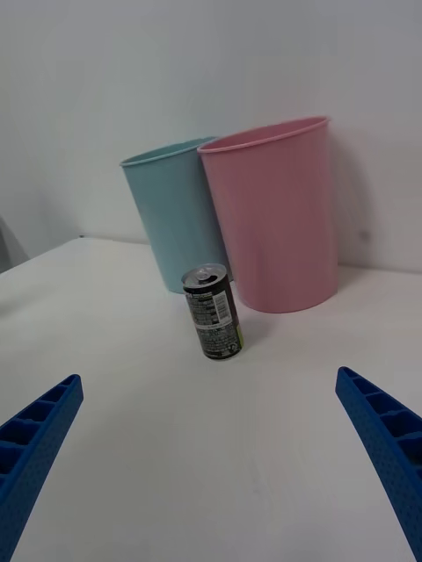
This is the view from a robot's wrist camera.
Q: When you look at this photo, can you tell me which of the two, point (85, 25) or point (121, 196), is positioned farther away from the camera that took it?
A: Point (121, 196) is farther.
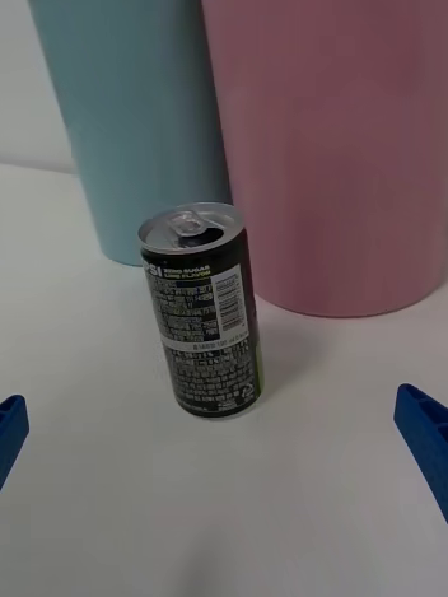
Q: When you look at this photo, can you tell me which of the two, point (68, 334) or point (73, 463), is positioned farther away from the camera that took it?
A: Point (68, 334) is farther.
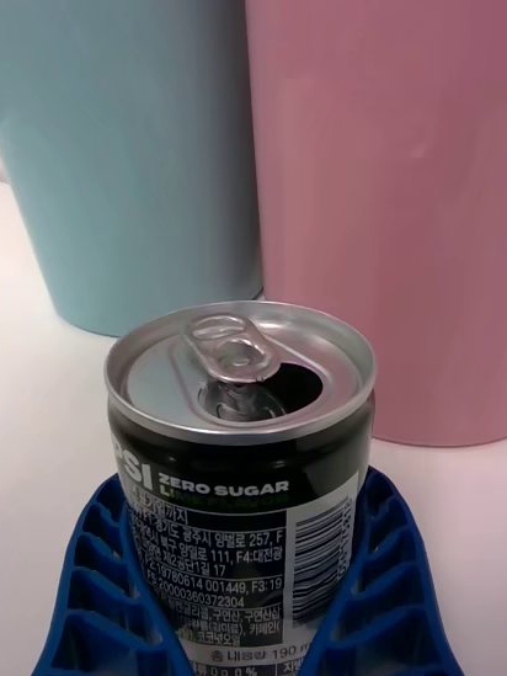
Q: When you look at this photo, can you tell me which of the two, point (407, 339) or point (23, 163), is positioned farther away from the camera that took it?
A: Point (23, 163) is farther.
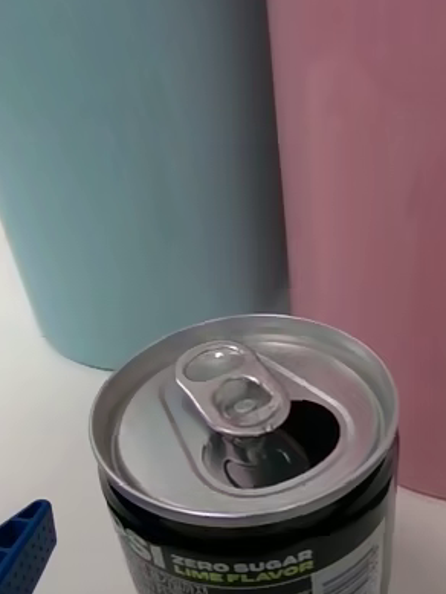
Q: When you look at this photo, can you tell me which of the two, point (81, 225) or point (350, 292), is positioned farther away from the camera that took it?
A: Point (81, 225) is farther.
